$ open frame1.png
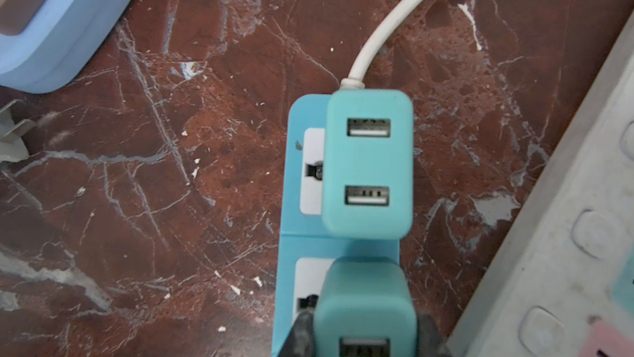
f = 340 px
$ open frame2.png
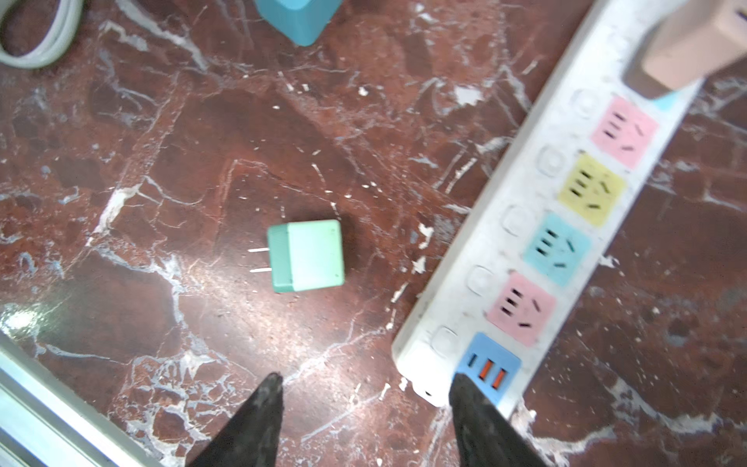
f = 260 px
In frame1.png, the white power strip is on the right.
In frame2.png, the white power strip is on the right.
